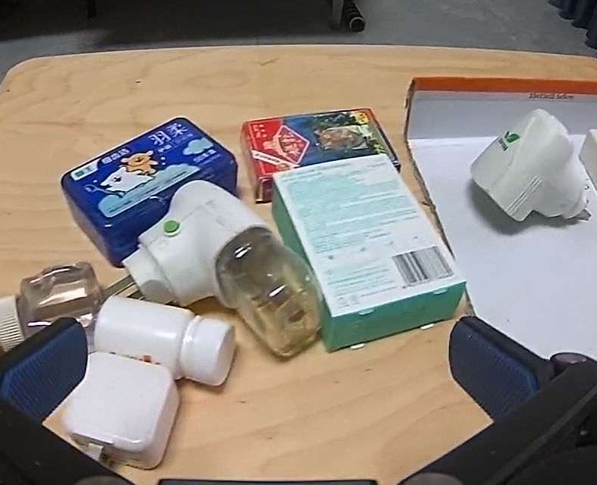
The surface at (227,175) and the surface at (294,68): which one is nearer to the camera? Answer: The surface at (227,175).
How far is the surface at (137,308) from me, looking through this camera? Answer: About 246 mm.
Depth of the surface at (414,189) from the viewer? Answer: About 352 mm.
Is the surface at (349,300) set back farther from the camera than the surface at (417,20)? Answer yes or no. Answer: No.
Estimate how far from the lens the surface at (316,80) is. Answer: About 436 mm.
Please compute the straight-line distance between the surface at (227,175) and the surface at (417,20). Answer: About 1231 mm.
